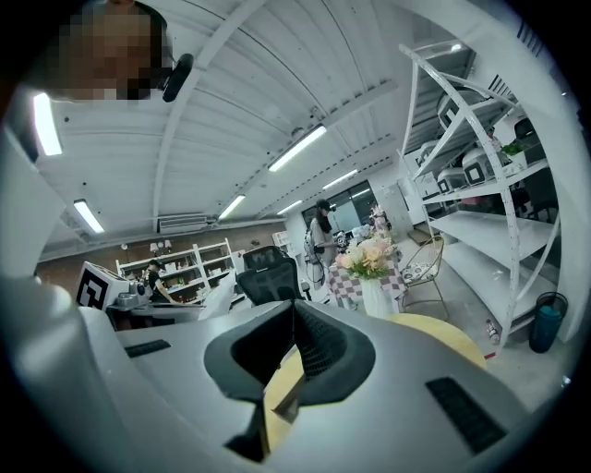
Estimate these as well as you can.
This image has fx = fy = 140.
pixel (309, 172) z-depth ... 3.84 meters.
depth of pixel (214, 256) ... 4.10 meters.
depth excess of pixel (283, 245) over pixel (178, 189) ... 2.44 meters.
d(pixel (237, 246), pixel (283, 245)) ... 1.66 meters.
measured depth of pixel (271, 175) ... 3.29 meters.
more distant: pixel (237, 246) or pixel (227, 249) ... Pixel (237, 246).
